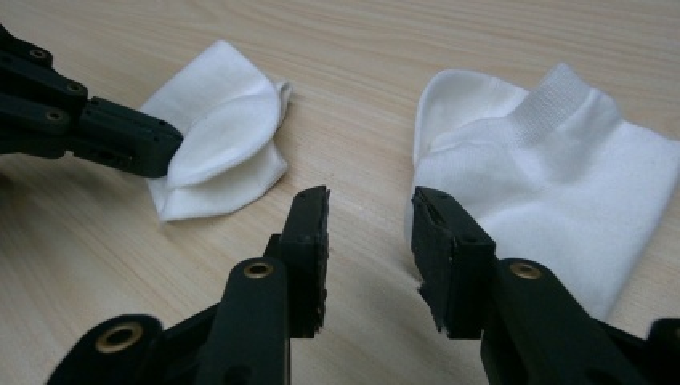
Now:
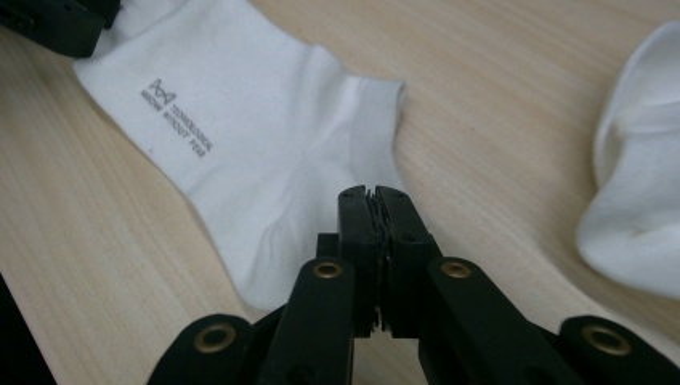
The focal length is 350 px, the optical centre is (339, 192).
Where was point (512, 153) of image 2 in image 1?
[364, 187]
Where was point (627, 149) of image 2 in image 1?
[420, 165]
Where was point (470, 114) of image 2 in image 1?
[329, 164]
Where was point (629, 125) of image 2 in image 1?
[431, 147]
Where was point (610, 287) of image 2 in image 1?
hidden
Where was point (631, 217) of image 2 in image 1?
hidden
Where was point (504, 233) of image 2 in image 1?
[362, 254]
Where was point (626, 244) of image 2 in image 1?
hidden
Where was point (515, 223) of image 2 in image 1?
[370, 244]
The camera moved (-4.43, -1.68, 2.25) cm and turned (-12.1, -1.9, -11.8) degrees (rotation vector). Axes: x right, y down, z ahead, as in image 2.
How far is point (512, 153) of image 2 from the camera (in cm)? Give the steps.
In image 1: (364, 187)
Lens distortion: small
Corrected for the turn = (364, 187) rotated by (12.1, 1.9, 11.8) degrees = (385, 119)
Shift in x = 385 − 512 = -127 px
Pixels from centre = 385 − 339 = 46 px
Depth = (focal length × move right − pixels from centre × move ahead) ÷ shift = (350 × (-4.43) − 46 × 2.25) ÷ (-127) = (-1550.5 − 103.5) ÷ (-127) = -1654 ÷ (-127) = 13.0 cm
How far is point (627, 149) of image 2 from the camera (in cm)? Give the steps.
In image 1: (420, 165)
Lens distortion: small
Corrected for the turn = (420, 165) rotated by (12.1, 1.9, 11.8) degrees = (447, 108)
Shift in x = 447 − 627 = -180 px
Pixels from centre = 447 − 339 = 108 px
Depth = (focal length × move right − pixels from centre × move ahead) ÷ shift = (350 × (-4.43) − 108 × 2.25) ÷ (-180) = (-1550.5 − 243) ÷ (-180) = -1793.5 ÷ (-180) = 10.0 cm
